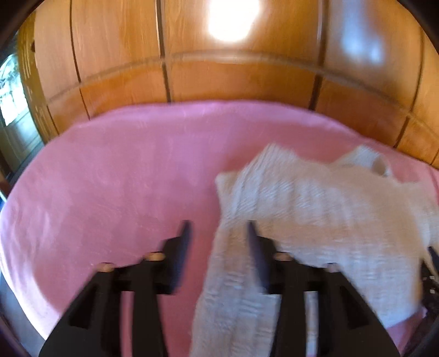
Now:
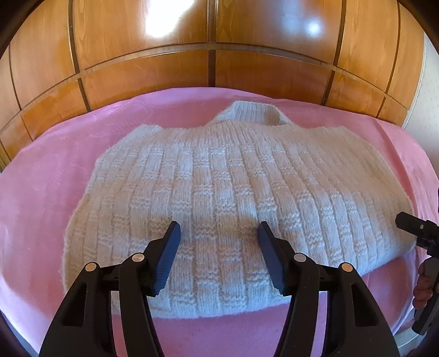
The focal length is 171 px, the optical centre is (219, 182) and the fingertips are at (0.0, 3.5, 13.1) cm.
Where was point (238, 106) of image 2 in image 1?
[360, 153]
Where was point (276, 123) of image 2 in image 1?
[380, 173]
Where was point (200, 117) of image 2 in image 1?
[310, 146]
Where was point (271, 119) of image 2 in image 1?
[379, 168]
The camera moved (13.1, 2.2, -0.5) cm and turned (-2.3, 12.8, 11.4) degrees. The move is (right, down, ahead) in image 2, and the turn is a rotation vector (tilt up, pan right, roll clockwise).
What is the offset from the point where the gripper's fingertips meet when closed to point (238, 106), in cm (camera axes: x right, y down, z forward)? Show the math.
Match in image 1: (360, 153)
Lens distortion: too large to triangulate
Estimated depth ≈ 24.2 cm
Right of the camera ≈ 2.9 cm
Down from the camera ≈ -11.6 cm
From the fingertips = (right, down, depth) - fingertips = (2.9, -11.6, 24.2) - (0.0, 3.5, 13.1) = (2.9, -15.1, 11.1) cm
Between the fingers? no
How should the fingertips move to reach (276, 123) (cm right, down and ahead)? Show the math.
Match in image 1: (380, 173)
Lens distortion: too large to triangulate
Estimated depth ≈ 24.7 cm
Right of the camera ≈ 8.9 cm
Down from the camera ≈ -9.4 cm
From the fingertips = (right, down, depth) - fingertips = (8.9, -9.4, 24.7) - (0.0, 3.5, 13.1) = (8.9, -12.9, 11.6) cm
Between the fingers? no
